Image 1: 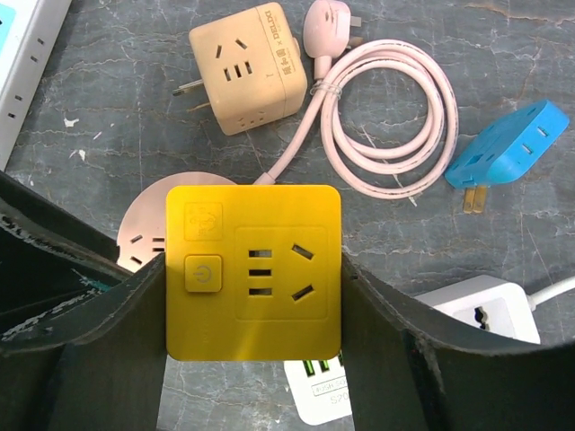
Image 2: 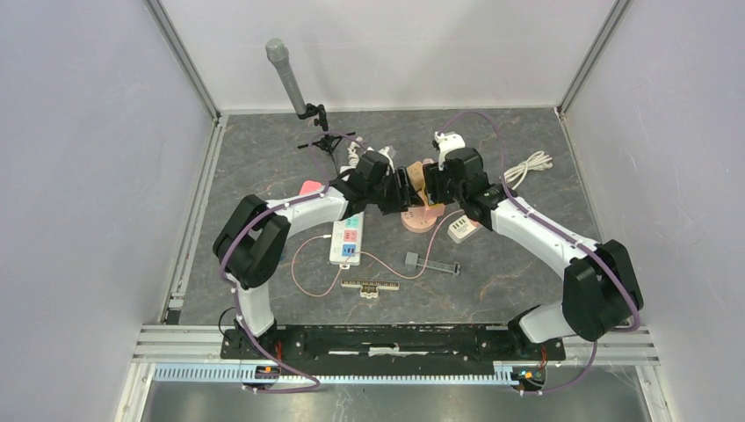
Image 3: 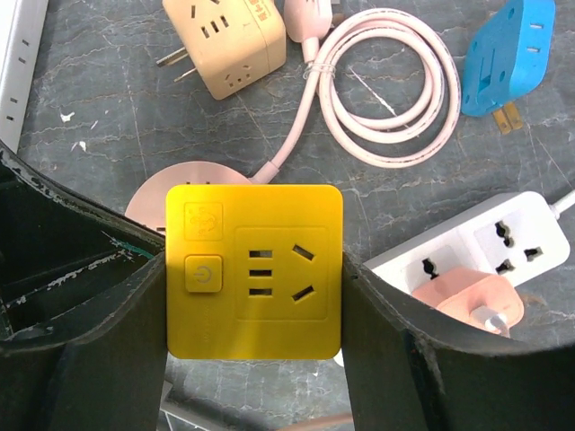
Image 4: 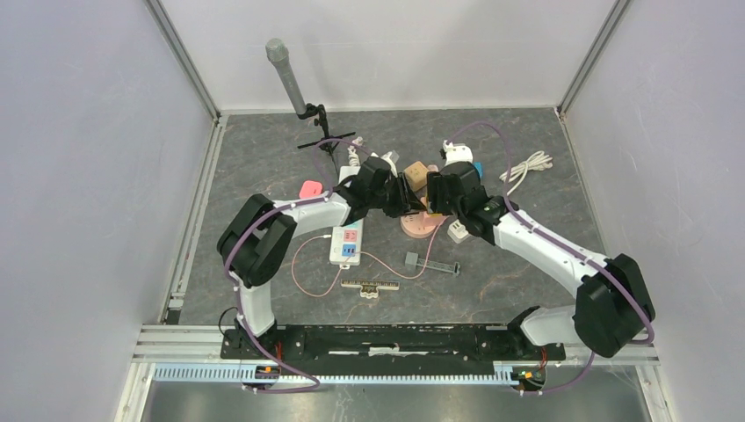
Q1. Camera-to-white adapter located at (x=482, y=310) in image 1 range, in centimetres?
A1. Roughly 25.2 centimetres

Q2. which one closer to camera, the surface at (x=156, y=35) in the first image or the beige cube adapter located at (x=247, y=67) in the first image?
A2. The beige cube adapter located at (x=247, y=67) in the first image

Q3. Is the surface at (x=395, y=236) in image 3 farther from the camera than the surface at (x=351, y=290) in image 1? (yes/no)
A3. Yes

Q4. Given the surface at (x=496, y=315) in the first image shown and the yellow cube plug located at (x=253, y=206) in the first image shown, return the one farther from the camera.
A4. The surface at (x=496, y=315) in the first image shown

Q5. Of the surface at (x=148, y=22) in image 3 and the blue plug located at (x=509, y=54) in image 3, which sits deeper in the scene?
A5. The surface at (x=148, y=22) in image 3

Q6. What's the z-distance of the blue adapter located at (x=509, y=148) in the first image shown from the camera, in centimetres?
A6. Roughly 21.7 centimetres

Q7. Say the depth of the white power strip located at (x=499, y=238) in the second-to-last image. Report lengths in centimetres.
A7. Roughly 24.5 centimetres

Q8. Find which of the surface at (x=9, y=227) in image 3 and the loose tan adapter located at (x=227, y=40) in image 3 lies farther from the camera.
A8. The loose tan adapter located at (x=227, y=40) in image 3

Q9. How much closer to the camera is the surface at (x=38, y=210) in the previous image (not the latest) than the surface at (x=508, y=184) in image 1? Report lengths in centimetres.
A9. 15.4 centimetres

